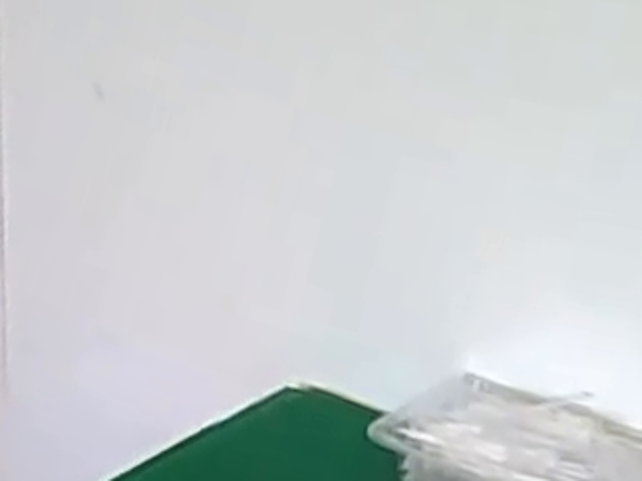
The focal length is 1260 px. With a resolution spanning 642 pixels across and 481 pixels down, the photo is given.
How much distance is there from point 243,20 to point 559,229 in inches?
11.26

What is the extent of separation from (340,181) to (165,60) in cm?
16.8

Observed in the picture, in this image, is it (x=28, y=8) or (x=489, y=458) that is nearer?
(x=489, y=458)

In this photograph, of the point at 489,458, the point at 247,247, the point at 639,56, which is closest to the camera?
the point at 489,458

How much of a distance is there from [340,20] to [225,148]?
0.135 m

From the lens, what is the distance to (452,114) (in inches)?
37.37

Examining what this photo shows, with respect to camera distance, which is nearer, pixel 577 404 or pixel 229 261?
pixel 577 404

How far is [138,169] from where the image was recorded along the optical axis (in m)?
1.016

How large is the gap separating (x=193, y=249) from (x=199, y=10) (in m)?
0.192

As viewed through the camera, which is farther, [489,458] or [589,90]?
[589,90]

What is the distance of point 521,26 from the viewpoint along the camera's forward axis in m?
0.935

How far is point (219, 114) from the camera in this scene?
983 mm

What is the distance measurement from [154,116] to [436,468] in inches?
15.01

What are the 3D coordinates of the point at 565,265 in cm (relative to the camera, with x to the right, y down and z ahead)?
(17.7, 1.8, 92.3)

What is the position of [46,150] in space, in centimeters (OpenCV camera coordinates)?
(-23.4, -7.7, 106.6)

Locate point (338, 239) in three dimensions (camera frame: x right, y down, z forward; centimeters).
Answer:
(1.4, -0.1, 98.4)

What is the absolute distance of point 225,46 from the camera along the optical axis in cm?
96.8

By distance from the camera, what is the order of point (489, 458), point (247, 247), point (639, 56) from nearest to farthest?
point (489, 458), point (639, 56), point (247, 247)

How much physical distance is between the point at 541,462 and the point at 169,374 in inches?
14.44

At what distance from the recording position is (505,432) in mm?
806

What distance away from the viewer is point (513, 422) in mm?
821

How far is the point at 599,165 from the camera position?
3.017ft

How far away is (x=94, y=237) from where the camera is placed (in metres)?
1.052
